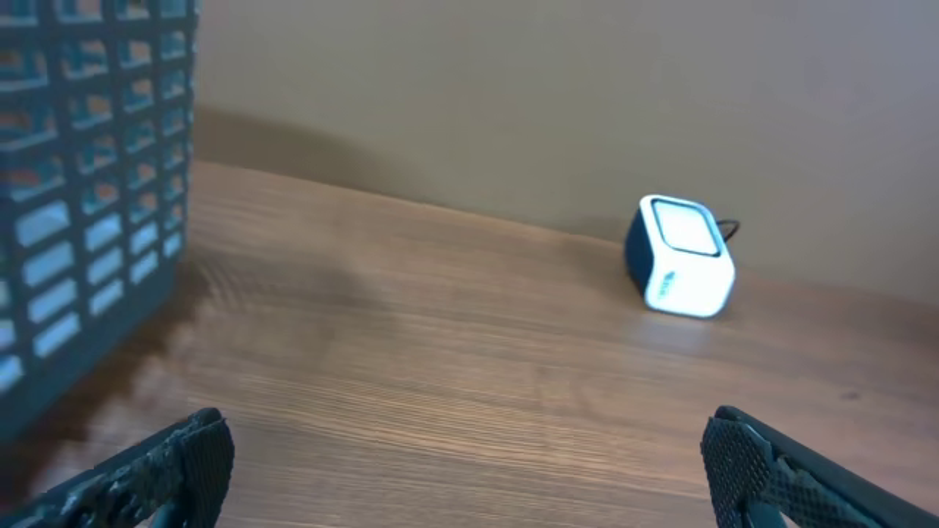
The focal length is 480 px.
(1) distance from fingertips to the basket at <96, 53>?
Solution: roughly 25.1 cm
